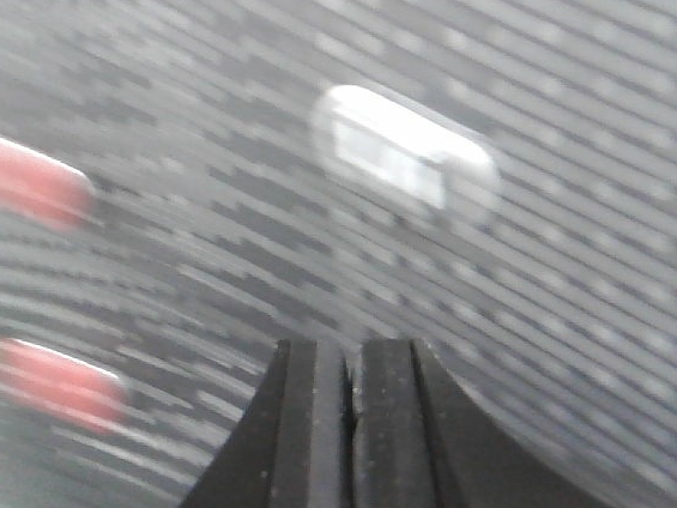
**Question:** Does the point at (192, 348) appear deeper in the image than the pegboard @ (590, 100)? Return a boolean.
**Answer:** True

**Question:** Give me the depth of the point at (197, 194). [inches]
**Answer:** Approximately 11.1 in.

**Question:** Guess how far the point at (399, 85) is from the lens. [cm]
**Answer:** It's roughly 22.0 cm from the lens.

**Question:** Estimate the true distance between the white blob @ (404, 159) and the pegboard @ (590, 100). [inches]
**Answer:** Roughly 2.6 in in a straight line.

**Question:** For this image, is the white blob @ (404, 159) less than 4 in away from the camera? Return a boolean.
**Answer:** False

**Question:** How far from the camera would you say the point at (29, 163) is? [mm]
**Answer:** The point at (29, 163) sits about 286 mm away.

